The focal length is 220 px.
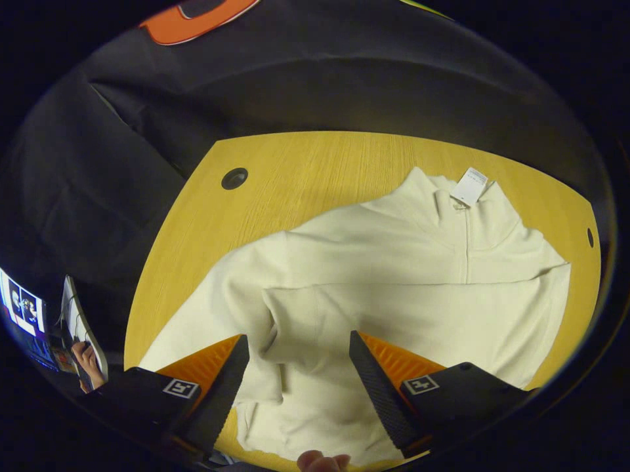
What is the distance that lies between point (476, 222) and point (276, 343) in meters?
0.304

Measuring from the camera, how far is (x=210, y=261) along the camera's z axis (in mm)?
293

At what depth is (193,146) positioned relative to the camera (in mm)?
478

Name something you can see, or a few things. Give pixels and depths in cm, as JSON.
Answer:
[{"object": "white tag", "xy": [469, 186], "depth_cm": 24.9}, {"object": "wooden table", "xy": [298, 177], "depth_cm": 33.3}, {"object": "cream sweater", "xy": [401, 289], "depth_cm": 21.0}]

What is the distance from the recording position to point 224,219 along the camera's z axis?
12.85 inches

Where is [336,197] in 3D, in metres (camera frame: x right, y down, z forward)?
(0.032, -0.063, 0.300)

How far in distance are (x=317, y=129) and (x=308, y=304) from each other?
38.0 cm

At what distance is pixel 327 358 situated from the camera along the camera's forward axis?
0.187 meters

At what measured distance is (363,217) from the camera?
0.257m

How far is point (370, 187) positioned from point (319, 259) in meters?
0.149

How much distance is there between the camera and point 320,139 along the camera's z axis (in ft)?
1.223

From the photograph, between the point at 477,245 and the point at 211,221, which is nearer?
the point at 477,245

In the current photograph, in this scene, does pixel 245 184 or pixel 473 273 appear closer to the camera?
pixel 473 273

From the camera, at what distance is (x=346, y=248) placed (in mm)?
239

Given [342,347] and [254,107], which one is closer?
[342,347]

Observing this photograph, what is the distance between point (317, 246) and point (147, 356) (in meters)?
0.366

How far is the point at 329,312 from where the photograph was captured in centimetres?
21.2

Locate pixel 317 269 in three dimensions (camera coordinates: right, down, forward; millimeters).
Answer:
(3, 44, 236)
